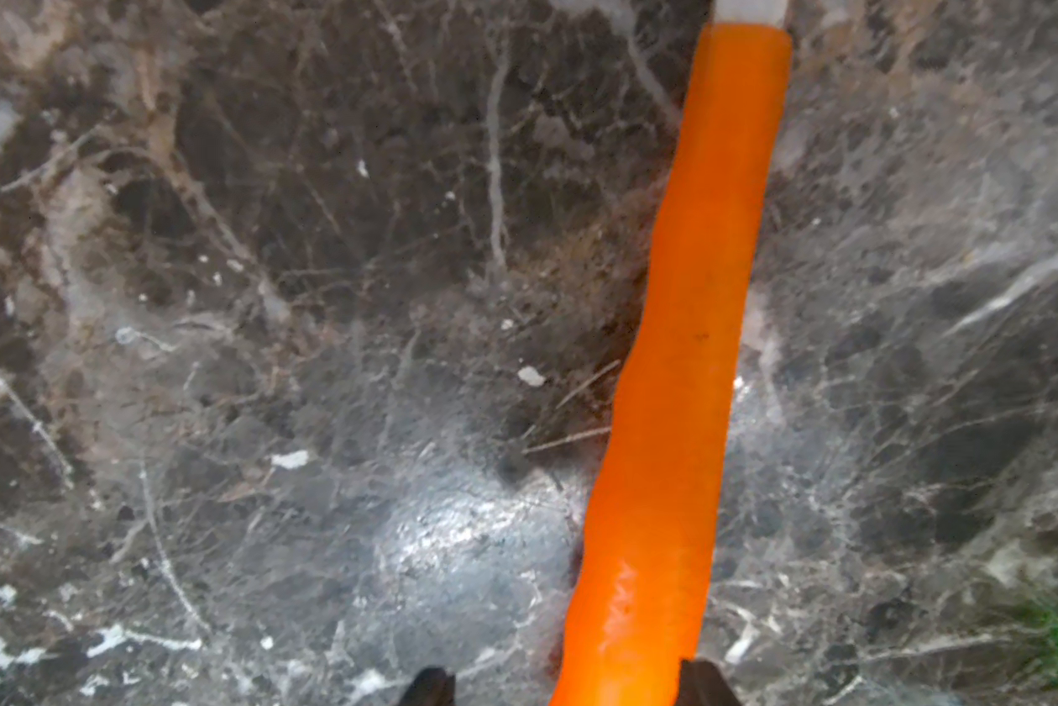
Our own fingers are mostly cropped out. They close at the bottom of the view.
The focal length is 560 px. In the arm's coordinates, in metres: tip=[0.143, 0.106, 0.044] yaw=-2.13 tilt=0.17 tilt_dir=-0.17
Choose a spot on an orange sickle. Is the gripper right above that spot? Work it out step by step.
Orange sickle: pixel (688, 359)
Going straight down, the gripper lands at: (578, 601)
Offset right in the image ≈ 0.019 m
Offset up in the image ≈ 0.049 m
Image right, in the arm's axes = (cos(yaw), sin(yaw)) = (cos(-2.13), sin(-2.13)) = (-0.531, -0.848)
Image up, in the arm's axes = (-sin(yaw), cos(yaw)) = (0.848, -0.531)
Move = offset right × image right + offset up × image up = 0.019 × (-0.531, -0.848) + 0.049 × (0.848, -0.531) = (0.031, -0.042) m
Target = tip + move = (0.143, 0.106) + (0.031, -0.042) = (0.174, 0.064) m
Length of the move = √(0.031² + (-0.042)²) = 0.052 m
Lined up (within 0.02 m)? 0.052 ≥ 0.02, so no
